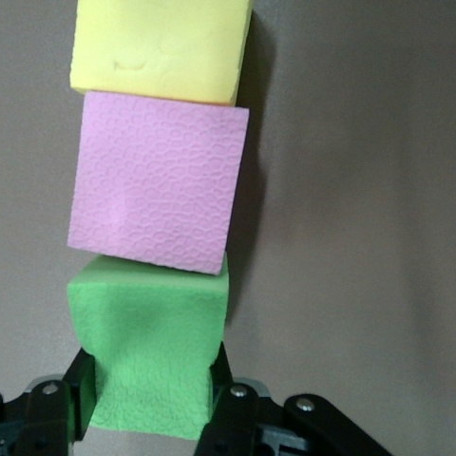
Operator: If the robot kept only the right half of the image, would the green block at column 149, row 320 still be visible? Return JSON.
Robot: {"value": "no"}
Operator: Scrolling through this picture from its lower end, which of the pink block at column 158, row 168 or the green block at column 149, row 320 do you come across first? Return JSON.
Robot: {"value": "the green block"}
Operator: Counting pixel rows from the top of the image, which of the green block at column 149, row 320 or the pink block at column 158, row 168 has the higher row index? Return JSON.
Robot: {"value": "the green block"}
